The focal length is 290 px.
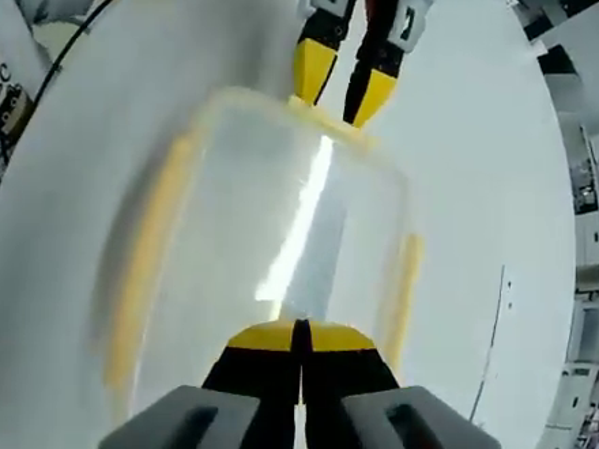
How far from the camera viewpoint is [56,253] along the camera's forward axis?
147 millimetres

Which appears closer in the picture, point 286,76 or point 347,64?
point 286,76

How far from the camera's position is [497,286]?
34.1 cm

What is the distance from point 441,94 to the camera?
1.120 ft

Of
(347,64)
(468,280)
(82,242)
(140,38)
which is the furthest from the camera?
(468,280)

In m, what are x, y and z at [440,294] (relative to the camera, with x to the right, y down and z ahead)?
(0.154, 0.080, 0.284)

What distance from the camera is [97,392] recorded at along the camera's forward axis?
14.3 cm

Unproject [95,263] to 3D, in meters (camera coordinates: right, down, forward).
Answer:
(-0.139, 0.030, 0.160)

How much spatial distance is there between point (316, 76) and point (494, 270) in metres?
0.366

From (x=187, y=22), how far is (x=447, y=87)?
0.362 meters

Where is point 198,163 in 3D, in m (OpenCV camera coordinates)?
(-0.075, -0.043, 0.198)

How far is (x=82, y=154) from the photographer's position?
0.528ft

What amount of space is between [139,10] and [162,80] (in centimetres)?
9.7

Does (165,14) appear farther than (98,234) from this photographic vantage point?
Yes

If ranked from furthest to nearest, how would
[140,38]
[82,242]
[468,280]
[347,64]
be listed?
1. [468,280]
2. [347,64]
3. [140,38]
4. [82,242]

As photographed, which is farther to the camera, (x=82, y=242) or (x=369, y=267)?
(x=369, y=267)

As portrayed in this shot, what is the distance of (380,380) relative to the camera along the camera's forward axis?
0.071 m

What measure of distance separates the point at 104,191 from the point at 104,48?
0.431 ft

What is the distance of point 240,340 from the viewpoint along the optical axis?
0.093 meters

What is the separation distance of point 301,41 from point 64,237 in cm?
20.5

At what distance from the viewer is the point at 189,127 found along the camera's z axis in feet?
0.650

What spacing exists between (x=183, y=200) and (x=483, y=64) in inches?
24.77

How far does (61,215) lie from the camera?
151 mm
